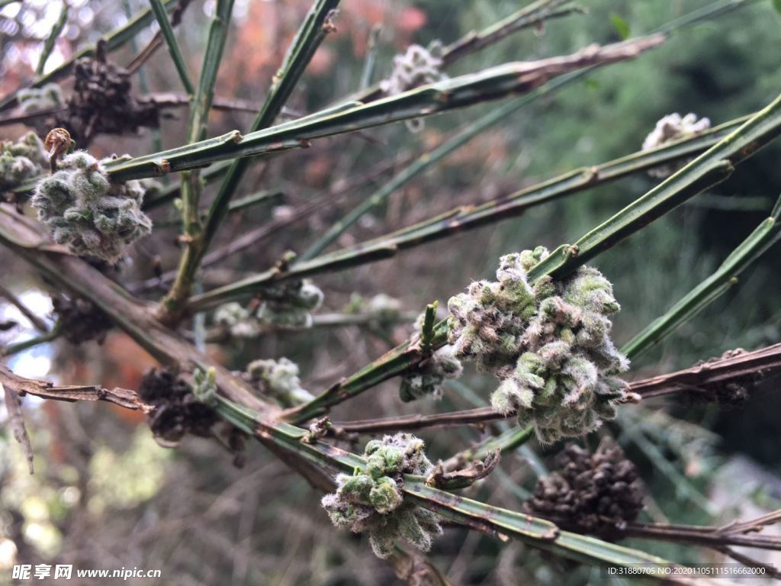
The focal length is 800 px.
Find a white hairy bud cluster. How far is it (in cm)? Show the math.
Pixel: (544, 345)
Opposite edges: (489, 282), (606, 418)
Size in pixels = √((606 − 489)² + (418 − 282)²) = 179 px
Actual size ≈ 2.2 cm
Distance from the camera = focal length × actual size ÷ size in pixels = 800 × 2.2 ÷ 179 = 9.8 cm
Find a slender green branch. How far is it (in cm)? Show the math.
Pixel: (380, 109)
Opposite edges: (114, 175), (660, 39)
Size in pixels = √((660 − 114)² + (175 − 39)²) = 563 px
Actual size ≈ 7.5 cm
Distance from the camera = focal length × actual size ÷ size in pixels = 800 × 7.5 ÷ 563 = 10.7 cm
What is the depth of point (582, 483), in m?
0.131
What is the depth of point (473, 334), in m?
0.099
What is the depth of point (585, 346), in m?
0.097
